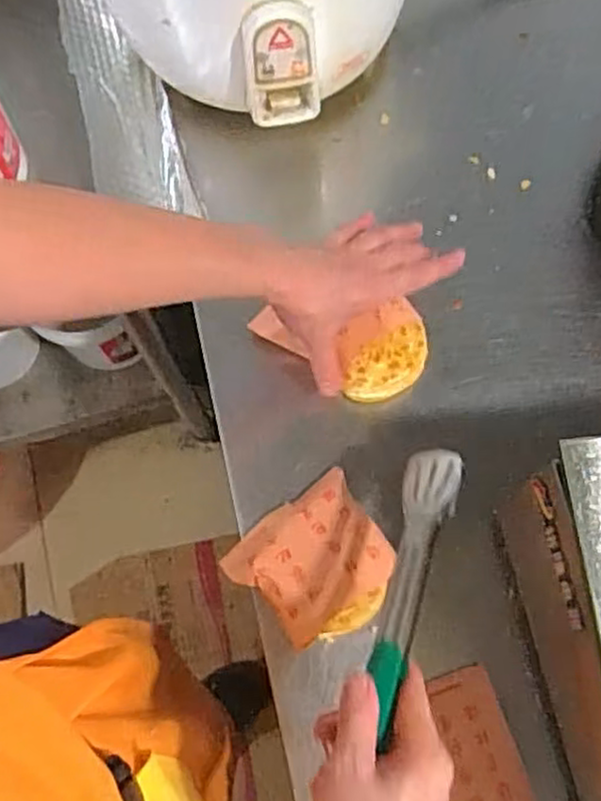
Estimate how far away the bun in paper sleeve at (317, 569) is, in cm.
58.7
